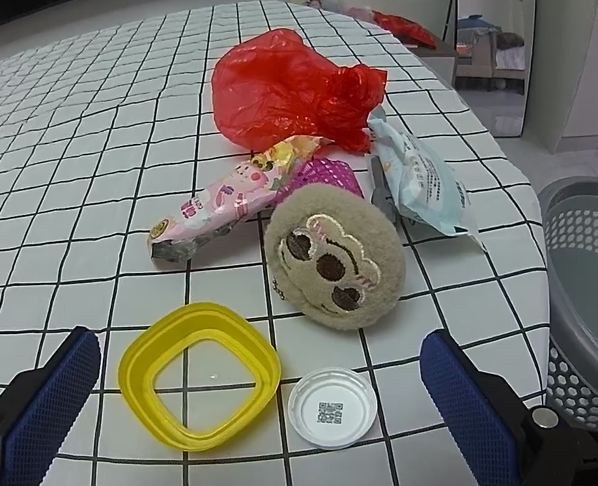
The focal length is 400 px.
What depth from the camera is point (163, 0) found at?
1.222 m

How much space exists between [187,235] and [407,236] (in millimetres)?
137

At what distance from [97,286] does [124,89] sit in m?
0.299

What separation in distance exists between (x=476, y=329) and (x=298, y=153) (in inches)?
5.61

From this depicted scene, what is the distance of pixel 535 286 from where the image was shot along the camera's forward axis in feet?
0.722

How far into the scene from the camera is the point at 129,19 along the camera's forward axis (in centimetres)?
124.4

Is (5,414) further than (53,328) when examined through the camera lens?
No

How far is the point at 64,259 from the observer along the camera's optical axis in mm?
243

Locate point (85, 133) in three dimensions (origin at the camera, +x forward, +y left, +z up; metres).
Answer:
(0.358, 0.218, 0.112)

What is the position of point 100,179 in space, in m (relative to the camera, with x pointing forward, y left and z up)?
(0.303, 0.166, 0.052)

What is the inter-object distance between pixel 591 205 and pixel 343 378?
0.352m

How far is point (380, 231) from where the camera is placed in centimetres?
17.7

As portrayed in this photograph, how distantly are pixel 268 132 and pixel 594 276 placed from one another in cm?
41.6

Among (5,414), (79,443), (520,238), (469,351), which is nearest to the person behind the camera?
(5,414)

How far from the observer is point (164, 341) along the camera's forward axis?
197 millimetres

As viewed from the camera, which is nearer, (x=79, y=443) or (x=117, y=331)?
(x=79, y=443)

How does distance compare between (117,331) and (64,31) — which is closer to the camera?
(117,331)

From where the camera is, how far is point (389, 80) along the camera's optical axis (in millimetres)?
406

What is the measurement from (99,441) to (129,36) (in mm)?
642

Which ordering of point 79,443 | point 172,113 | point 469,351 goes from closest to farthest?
1. point 79,443
2. point 469,351
3. point 172,113

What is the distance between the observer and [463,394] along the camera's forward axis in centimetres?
8.7

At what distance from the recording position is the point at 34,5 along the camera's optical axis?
1.048 meters

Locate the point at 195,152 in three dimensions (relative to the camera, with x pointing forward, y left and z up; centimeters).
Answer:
(32.3, 8.7, 7.7)
